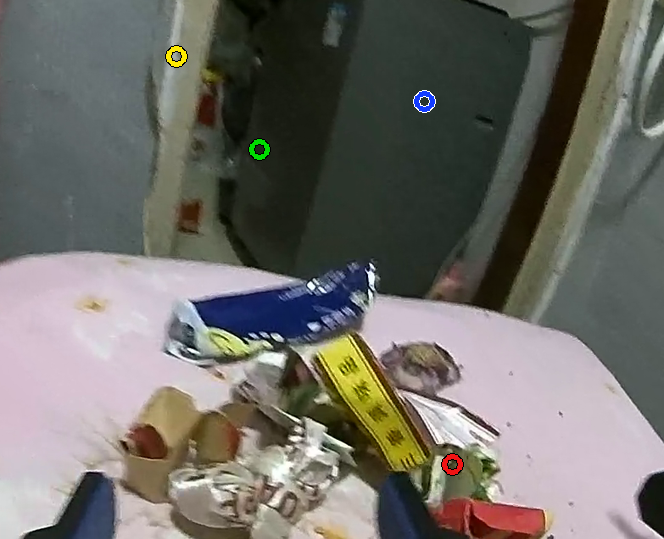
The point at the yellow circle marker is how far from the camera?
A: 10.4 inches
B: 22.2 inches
B: 22.2 inches
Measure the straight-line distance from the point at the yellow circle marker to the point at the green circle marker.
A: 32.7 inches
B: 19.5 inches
A: 32.7 inches
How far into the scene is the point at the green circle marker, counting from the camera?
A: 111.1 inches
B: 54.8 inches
B: 54.8 inches
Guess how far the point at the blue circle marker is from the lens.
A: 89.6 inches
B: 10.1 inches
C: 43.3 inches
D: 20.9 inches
C: 43.3 inches
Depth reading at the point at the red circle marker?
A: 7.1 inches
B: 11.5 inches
A: 7.1 inches
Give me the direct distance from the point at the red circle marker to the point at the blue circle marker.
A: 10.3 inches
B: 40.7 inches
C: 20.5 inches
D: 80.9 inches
B: 40.7 inches
